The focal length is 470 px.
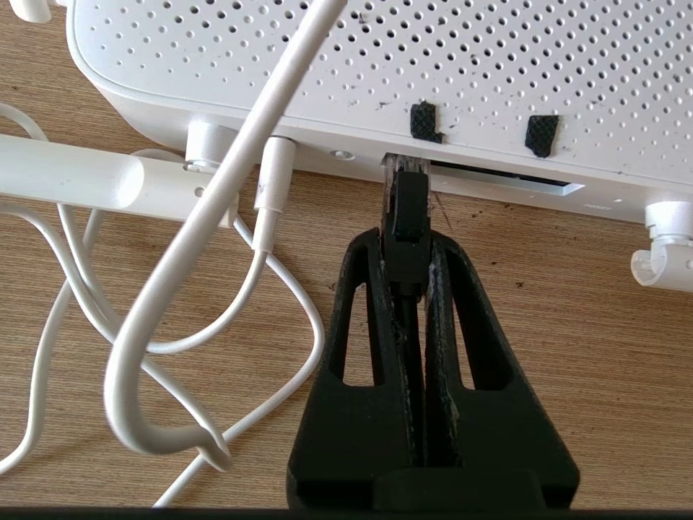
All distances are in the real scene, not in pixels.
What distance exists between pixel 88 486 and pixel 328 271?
0.093 metres

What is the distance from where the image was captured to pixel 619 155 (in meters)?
0.121

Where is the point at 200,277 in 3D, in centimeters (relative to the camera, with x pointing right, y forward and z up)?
(-4.4, 14.3, -0.5)

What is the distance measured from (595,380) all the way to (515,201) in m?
0.063

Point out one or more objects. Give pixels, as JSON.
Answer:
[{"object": "ethernet cable", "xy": [408, 210]}]

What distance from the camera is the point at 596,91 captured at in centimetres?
12.1

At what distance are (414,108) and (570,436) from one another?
0.366ft

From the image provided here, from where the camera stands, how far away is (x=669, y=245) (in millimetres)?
129

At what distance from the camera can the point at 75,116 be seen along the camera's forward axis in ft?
0.481

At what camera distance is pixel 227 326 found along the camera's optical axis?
0.143m

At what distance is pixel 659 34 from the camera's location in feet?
0.401

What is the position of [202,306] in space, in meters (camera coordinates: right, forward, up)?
(-0.043, 0.143, -0.014)

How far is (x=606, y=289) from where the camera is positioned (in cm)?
15.2

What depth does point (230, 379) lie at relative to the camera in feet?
0.462

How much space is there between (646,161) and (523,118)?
0.035m
